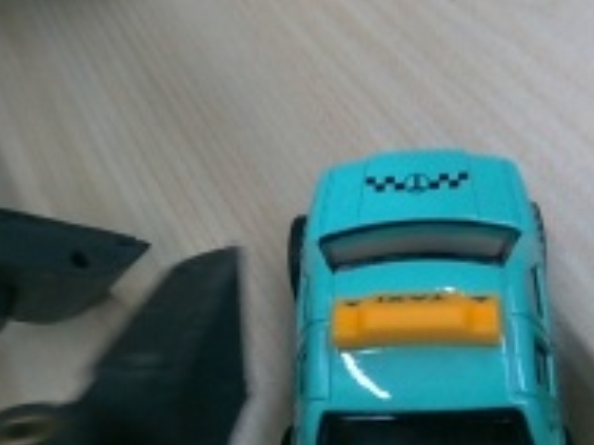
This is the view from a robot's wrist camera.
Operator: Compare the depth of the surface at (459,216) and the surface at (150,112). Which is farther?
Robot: Comparing the surface at (459,216) with the surface at (150,112), the object at greater depth is the surface at (150,112).
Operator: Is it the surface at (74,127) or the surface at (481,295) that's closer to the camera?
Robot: Checking the surface at (74,127) against the surface at (481,295), the one with less depth is the surface at (481,295).
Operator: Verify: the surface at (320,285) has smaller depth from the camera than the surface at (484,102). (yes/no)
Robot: yes
